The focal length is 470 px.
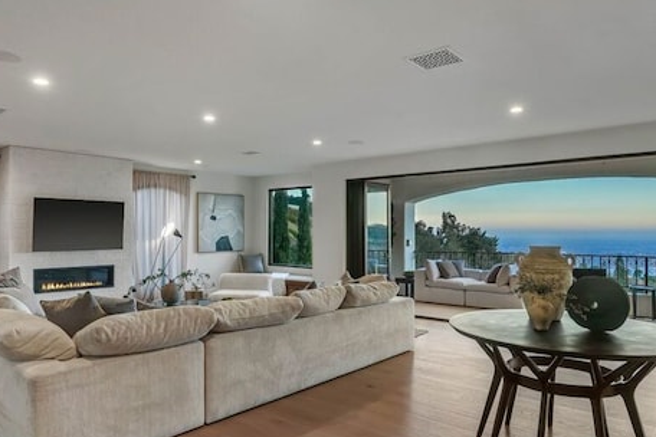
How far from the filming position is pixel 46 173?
646cm

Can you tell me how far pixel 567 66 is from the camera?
348 cm

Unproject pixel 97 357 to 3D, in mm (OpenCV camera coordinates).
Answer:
(-1281, 769, 2506)

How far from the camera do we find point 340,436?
2.87 m

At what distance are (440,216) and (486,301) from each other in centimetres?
300

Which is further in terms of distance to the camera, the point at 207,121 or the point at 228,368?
the point at 207,121

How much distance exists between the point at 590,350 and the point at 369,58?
7.30 ft

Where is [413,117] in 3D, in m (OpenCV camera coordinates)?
(0.88, -1.05, 4.94)

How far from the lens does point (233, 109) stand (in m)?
4.59

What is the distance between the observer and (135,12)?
8.30ft

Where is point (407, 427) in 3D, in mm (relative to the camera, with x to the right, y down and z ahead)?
(508, 1348, 3019)

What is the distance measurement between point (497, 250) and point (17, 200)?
9021 mm

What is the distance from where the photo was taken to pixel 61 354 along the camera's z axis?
96.2 inches

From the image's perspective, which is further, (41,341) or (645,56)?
(645,56)

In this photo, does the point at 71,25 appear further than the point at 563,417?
No

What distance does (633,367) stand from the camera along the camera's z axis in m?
2.51

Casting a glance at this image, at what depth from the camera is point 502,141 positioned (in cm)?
630

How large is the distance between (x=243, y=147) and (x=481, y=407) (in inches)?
180

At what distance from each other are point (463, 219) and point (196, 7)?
9.18m

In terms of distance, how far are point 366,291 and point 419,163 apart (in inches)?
128

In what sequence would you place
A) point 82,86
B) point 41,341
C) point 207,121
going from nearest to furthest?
point 41,341 < point 82,86 < point 207,121

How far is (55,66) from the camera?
3.28 metres

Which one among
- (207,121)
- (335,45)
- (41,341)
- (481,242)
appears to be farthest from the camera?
(481,242)
